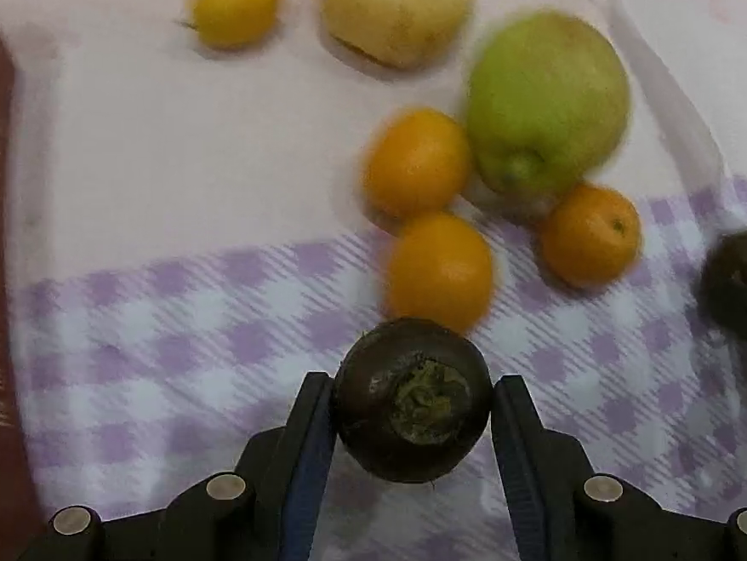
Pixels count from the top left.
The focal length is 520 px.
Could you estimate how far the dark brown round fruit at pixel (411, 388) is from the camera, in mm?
107
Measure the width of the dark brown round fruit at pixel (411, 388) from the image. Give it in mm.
34
